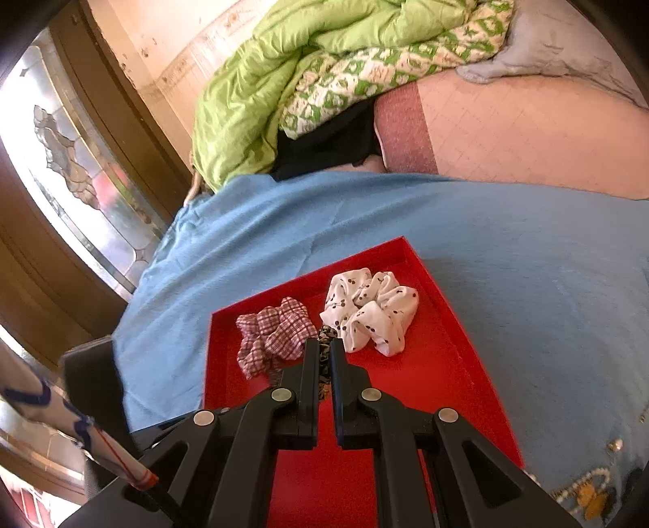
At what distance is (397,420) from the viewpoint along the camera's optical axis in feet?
0.205

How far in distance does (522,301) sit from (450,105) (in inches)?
12.35

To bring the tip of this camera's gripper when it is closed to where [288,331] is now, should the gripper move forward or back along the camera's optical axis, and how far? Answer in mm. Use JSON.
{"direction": "forward", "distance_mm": 98}

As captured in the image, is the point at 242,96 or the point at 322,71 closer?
the point at 322,71

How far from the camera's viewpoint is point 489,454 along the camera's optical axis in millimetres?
43

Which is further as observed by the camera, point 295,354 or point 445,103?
point 445,103

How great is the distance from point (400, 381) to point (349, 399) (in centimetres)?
13.3

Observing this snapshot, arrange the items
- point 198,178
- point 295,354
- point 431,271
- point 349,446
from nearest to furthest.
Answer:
point 349,446
point 295,354
point 431,271
point 198,178

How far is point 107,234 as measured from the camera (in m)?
0.660

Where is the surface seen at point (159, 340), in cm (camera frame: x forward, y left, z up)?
(32.9, 25.6, -9.5)

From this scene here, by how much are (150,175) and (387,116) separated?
0.917m

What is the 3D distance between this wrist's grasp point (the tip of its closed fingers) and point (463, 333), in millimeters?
110

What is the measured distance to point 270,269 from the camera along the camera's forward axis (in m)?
0.338

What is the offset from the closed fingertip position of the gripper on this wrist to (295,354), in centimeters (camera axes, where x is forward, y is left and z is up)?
(9.6, 2.4, -3.3)

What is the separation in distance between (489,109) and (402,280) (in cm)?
31.8

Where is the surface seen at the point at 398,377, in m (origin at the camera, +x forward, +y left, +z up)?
(0.190, -0.065, -0.081)

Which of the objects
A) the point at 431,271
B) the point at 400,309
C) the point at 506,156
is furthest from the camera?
the point at 506,156

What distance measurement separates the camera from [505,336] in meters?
0.170

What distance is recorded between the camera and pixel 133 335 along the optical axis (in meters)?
0.361

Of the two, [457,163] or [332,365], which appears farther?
[457,163]

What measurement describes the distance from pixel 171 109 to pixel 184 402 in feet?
3.725

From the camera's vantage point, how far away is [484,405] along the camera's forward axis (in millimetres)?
140

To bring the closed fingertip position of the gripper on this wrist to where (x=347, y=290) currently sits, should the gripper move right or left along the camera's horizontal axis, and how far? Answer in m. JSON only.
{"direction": "right", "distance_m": 0.024}

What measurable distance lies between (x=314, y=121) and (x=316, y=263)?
0.981 ft

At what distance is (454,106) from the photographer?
0.917 ft

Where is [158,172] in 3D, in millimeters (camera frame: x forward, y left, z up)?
(800, 668, 446)

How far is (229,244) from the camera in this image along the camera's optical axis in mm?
401
